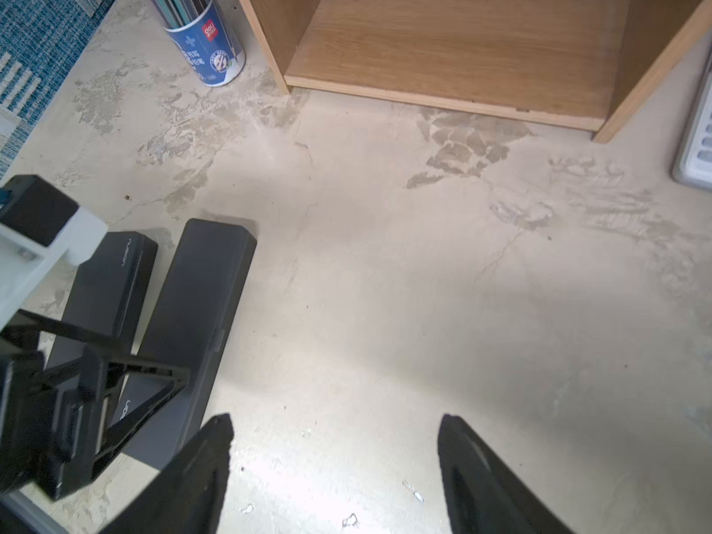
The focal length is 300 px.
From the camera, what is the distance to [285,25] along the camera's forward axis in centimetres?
31.1

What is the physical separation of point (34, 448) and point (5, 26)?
622 millimetres

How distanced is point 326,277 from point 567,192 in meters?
0.215

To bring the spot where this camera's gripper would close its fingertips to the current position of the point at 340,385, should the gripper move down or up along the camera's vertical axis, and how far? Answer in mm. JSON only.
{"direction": "down", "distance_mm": 40}

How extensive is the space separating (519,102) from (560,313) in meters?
0.172

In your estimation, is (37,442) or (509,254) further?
(509,254)

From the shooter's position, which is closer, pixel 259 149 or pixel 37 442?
pixel 37 442

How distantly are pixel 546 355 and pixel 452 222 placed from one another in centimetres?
11.9

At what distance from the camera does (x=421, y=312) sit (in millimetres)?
252

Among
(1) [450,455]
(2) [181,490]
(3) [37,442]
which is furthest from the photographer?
(3) [37,442]

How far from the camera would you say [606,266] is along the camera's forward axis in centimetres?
24.3

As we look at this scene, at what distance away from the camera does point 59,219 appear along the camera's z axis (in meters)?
0.158

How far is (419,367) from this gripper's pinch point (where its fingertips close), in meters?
0.157

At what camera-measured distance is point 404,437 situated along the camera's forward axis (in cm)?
22.8

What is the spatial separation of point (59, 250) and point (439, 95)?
1.027ft

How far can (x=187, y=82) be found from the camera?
39.1 cm

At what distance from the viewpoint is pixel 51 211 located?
0.155 m

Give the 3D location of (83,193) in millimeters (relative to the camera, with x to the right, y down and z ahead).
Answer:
(-354, -89, 362)

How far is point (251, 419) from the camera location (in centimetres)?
24.8

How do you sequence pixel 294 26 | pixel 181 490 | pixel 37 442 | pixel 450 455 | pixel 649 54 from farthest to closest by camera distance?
pixel 294 26 > pixel 649 54 > pixel 37 442 > pixel 450 455 > pixel 181 490

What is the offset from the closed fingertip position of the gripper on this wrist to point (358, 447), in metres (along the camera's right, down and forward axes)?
(0.007, 0.078, 0.135)

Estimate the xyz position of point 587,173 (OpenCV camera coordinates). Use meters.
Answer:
(0.194, -0.073, 0.267)

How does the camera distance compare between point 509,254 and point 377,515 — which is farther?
point 509,254

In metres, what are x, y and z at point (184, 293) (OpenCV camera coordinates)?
(-0.157, 0.023, 0.263)

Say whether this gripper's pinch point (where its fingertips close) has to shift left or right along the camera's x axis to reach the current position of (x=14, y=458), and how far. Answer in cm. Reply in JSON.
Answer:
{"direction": "left", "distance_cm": 15.3}

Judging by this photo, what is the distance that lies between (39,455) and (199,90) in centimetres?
39.6

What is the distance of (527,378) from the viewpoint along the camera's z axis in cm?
22.8
